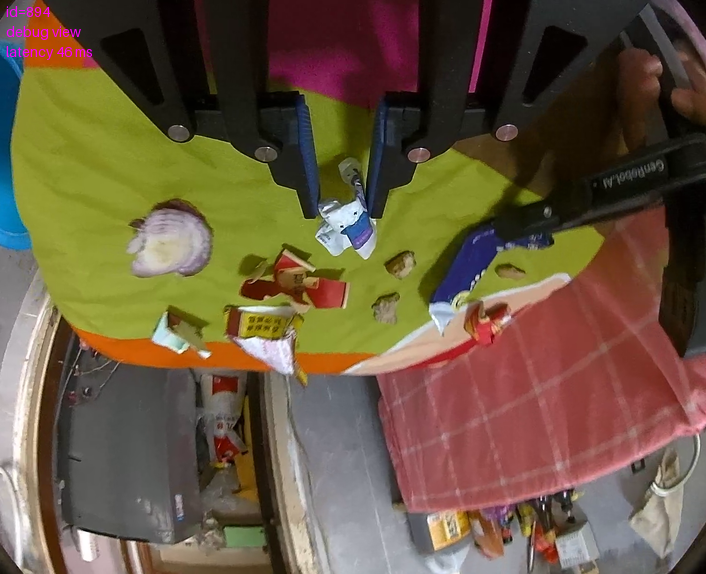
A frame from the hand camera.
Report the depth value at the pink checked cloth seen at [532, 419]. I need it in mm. 288mm
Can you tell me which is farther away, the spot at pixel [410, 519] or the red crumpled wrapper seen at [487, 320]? the spot at pixel [410, 519]
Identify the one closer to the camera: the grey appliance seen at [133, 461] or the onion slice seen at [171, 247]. the onion slice
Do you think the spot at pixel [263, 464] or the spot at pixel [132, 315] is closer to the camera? the spot at pixel [132, 315]
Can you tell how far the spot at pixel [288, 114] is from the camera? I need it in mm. 64mm
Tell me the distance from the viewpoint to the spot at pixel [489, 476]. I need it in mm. 324mm
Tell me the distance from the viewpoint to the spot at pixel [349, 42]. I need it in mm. 82mm
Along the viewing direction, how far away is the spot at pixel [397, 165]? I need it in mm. 84mm
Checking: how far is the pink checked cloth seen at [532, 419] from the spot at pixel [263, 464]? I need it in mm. 1290mm
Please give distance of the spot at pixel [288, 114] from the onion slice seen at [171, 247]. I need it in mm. 107mm
